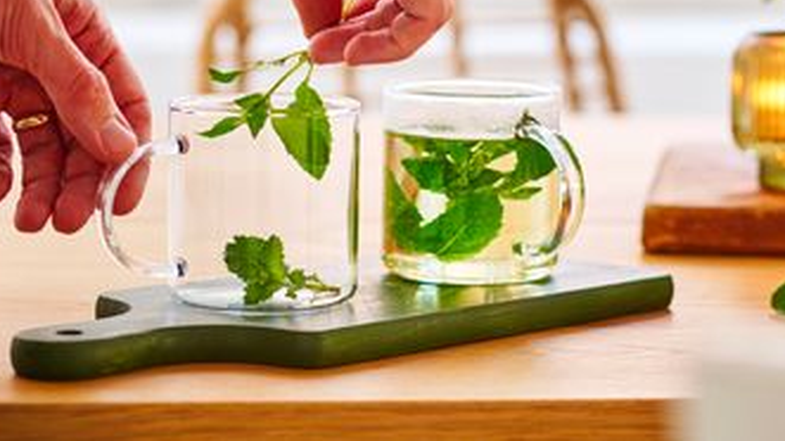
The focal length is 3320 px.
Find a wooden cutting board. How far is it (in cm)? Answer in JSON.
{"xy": [330, 328], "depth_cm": 140.3}
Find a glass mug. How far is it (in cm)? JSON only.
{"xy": [250, 209], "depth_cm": 146.0}
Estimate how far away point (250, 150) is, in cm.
145.5
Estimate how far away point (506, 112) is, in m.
1.51
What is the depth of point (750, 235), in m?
1.70
